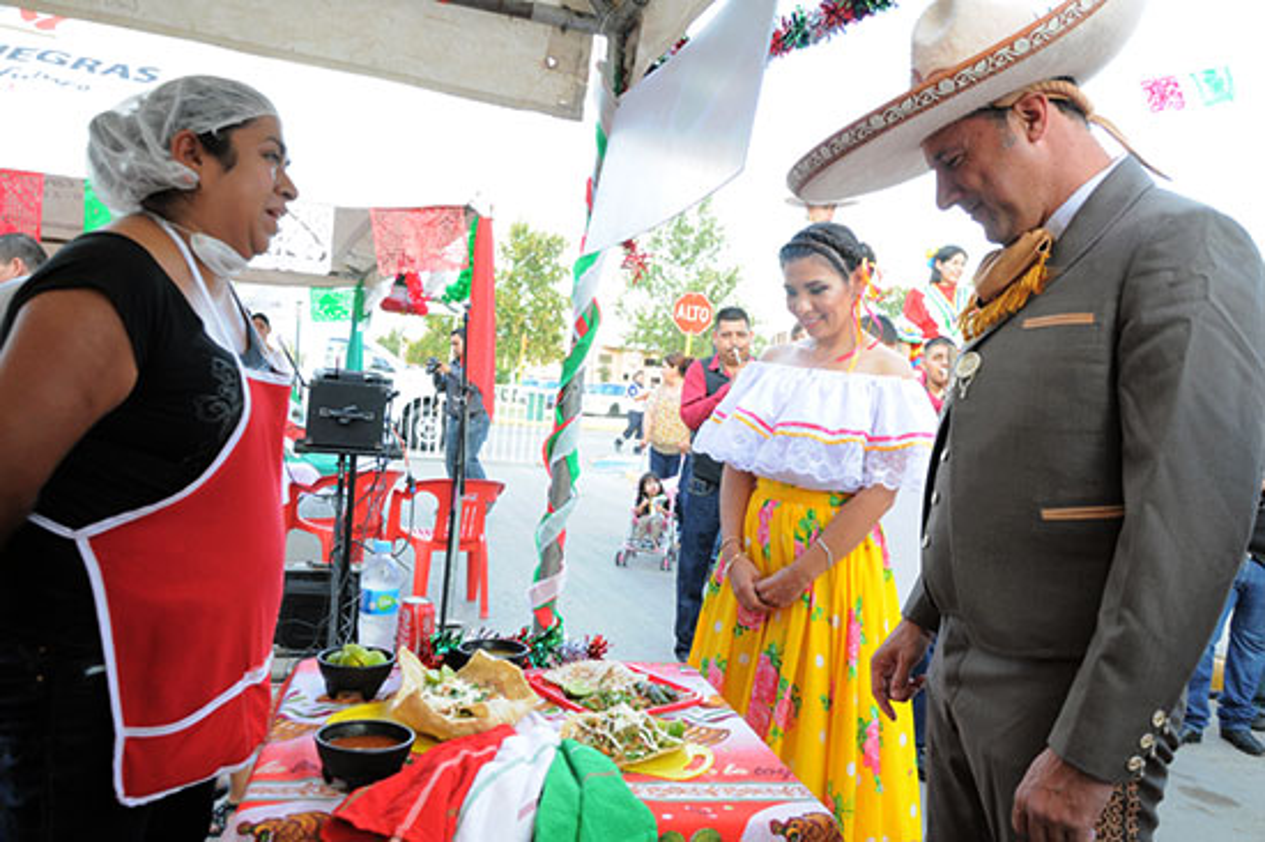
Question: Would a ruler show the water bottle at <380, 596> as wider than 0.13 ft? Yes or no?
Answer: Yes

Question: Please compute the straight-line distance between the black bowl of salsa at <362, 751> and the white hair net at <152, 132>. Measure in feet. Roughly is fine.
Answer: They're about 3 ft apart.

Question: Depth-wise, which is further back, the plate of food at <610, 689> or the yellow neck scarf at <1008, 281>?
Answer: The plate of food, I'd say.

